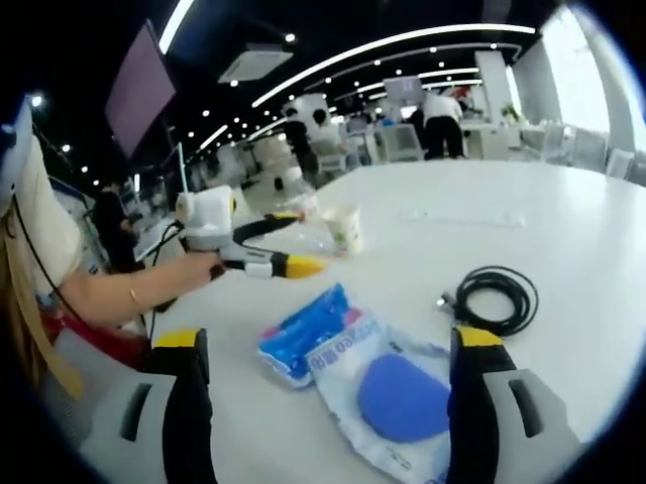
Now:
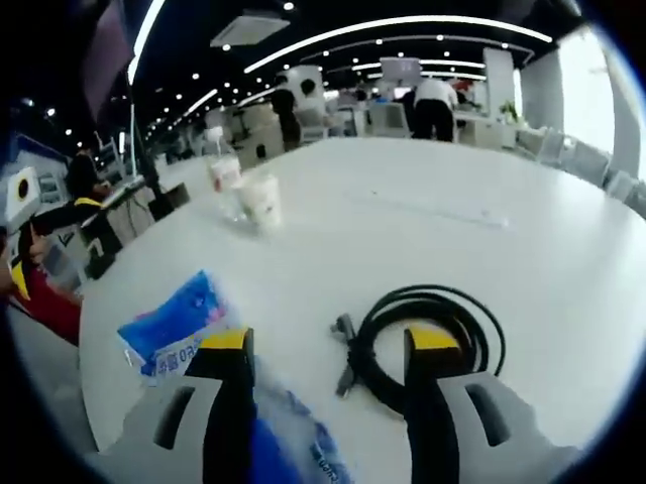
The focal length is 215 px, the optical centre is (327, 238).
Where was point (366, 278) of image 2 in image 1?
[446, 273]
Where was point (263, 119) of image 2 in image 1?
[274, 152]
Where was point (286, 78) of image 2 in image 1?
[294, 109]
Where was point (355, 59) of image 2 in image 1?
[356, 83]
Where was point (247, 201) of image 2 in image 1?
[340, 229]
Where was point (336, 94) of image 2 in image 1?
[342, 119]
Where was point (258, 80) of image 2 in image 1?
[266, 113]
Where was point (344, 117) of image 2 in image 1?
[357, 143]
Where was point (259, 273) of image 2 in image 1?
[366, 283]
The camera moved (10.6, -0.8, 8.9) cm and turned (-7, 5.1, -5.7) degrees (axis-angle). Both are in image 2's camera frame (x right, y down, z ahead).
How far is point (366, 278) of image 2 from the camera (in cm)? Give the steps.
In image 1: (446, 273)
Lens distortion: too large to triangulate
Depth ≈ 21.0 cm
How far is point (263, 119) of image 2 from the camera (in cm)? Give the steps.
In image 1: (274, 152)
Lens distortion: too large to triangulate
Depth ≈ 456.6 cm
